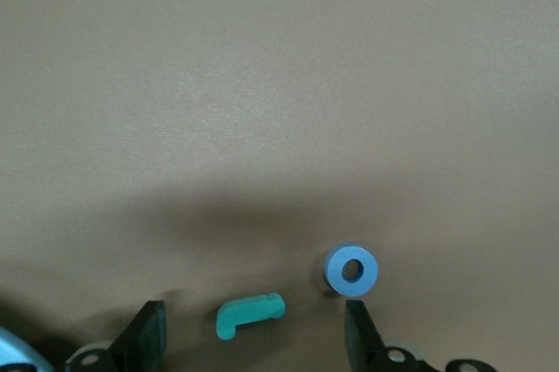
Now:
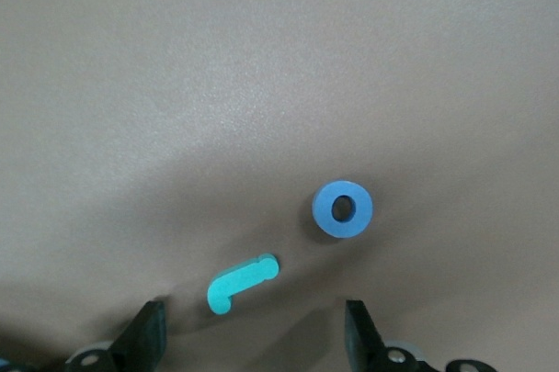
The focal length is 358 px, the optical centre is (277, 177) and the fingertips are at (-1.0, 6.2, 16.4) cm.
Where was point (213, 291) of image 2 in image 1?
[222, 317]
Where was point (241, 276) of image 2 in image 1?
[249, 308]
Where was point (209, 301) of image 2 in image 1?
[216, 325]
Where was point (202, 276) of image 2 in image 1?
[213, 300]
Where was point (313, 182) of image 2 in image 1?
[328, 240]
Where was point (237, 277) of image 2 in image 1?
[246, 309]
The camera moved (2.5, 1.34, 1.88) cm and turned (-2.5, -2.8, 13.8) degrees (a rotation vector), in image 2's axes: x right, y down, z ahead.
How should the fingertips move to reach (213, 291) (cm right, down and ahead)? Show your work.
Same point in image 1: (222, 317)
Lens distortion: small
Without the rotation = (222, 317) rotated by (2.5, 2.8, -13.8) degrees = (273, 306)
Disparity in x = 273 − 213 = 60 px
Pixels from centre = 273 − 277 = -4 px
Depth = (focal length × move right − pixels from centre × move ahead) / disparity = (358 × 2.5 − (-4) × 1.88) / 60 = (895 − (-7.52)) / 60 = 902.52 / 60 = 15.0 cm
Right of the camera = (x − centre x) × depth / focal length = (213 − 277) × 15.0 / 358 = -2.7 cm
Down from the camera = (y − centre y) × depth / focal length = (291 − 177) × 15.0 / 358 = 4.8 cm
From the fingertips = (right, down, depth) − fingertips = (-2.7, 4.8, 15.0) − (-1.0, 6.2, 16.4) = (-1.7, -1.4, -1.4) cm
Is that point where the fingertips would close? maybe
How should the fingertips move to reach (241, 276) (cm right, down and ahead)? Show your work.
Same point in image 1: (249, 308)
Lens distortion: small
Without the rotation = (249, 308) rotated by (2.5, 2.8, -13.8) degrees = (296, 291)
Disparity in x = 296 − 241 = 55 px
Pixels from centre = 296 − 277 = 19 px
Depth = (focal length × move right − pixels from centre × move ahead) / disparity = (358 × 2.5 − 19 × 1.88) / 55 = (895 − 35.72) / 55 = 859.28 / 55 = 15.6 cm
Right of the camera = (x − centre x) × depth / focal length = (241 − 277) × 15.6 / 358 = -1.6 cm
Down from the camera = (y − centre y) × depth / focal length = (276 − 177) × 15.6 / 358 = 4.3 cm
From the fingertips = (right, down, depth) − fingertips = (-1.6, 4.3, 15.6) − (-1.0, 6.2, 16.4) = (-0.6, -1.9, -0.8) cm
Is that point where the fingertips would close? no
